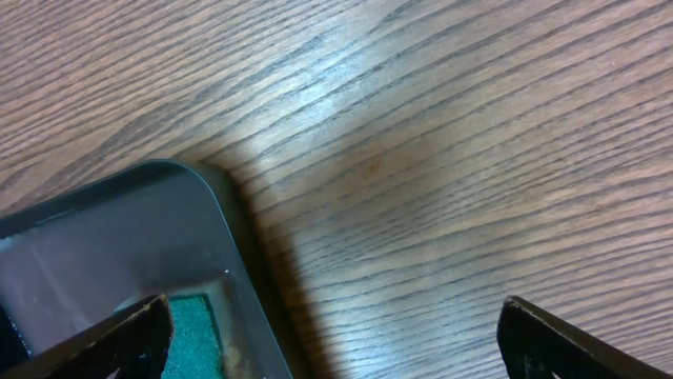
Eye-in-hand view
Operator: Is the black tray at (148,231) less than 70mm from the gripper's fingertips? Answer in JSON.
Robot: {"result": false}
